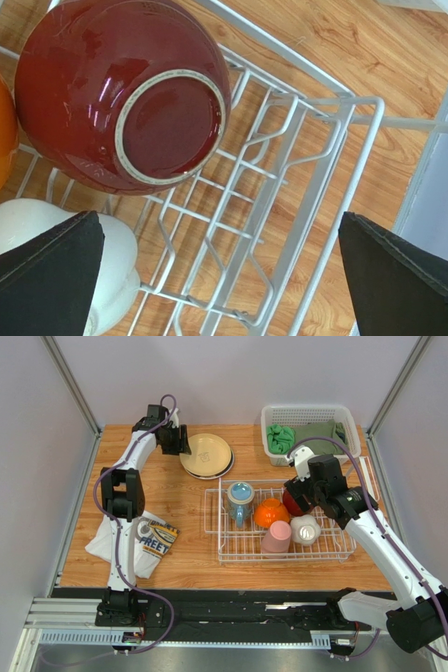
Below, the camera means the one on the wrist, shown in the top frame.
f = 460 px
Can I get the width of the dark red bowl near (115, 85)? Around 4.1 inches, I'd say.
